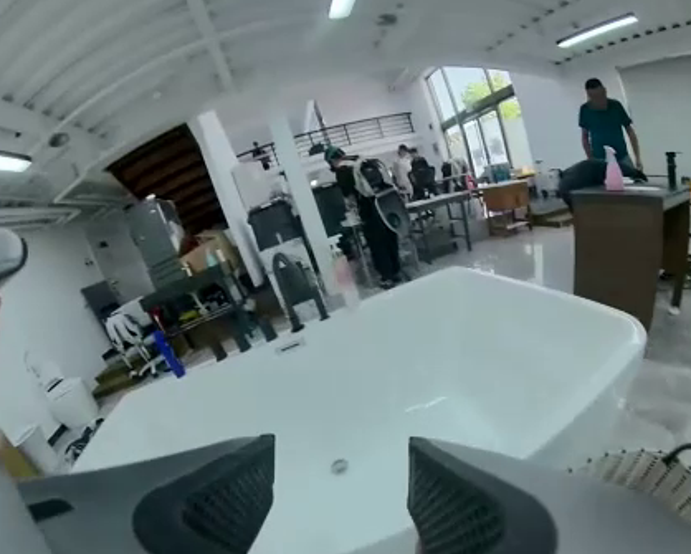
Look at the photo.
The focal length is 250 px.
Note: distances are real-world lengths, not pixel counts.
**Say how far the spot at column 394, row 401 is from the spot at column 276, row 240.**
2.75 meters

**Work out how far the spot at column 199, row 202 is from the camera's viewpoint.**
3.95 meters

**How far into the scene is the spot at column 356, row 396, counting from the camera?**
0.85 meters

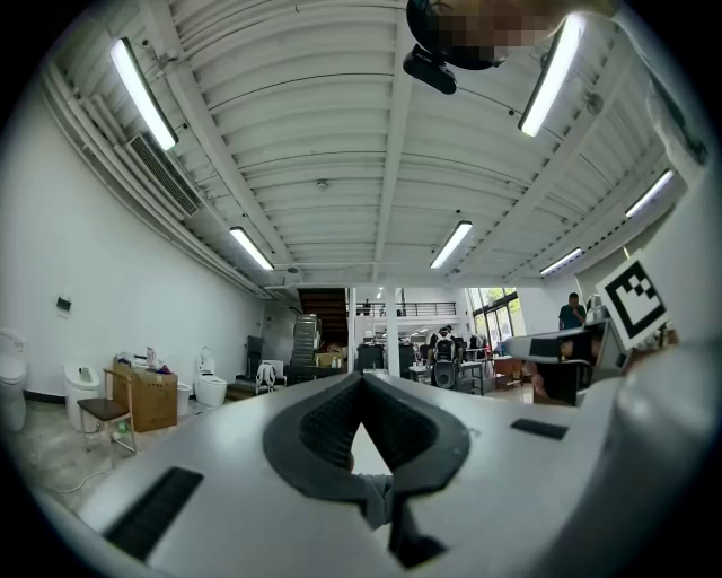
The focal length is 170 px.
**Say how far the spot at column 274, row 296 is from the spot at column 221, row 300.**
1.54 meters

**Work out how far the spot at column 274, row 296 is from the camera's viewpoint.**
4.56 meters

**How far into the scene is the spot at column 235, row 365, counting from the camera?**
3.40 meters

